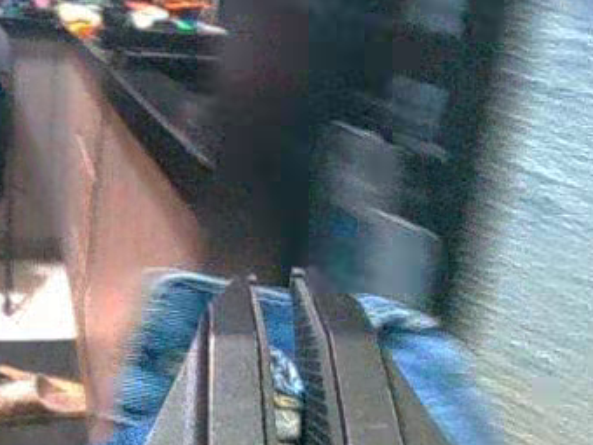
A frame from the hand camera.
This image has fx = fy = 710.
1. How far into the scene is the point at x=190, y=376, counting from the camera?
0.084 metres
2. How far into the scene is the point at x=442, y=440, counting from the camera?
0.081 metres
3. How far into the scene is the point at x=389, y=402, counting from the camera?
0.083 metres
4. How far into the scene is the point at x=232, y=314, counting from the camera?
0.093 metres
